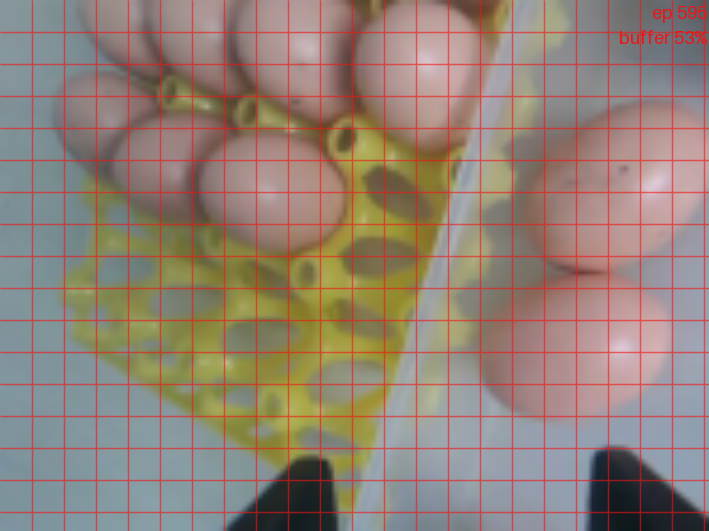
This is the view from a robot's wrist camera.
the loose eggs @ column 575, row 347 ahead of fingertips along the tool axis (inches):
3.0
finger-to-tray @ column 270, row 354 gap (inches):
6.9
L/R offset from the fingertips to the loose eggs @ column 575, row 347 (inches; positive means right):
1.3
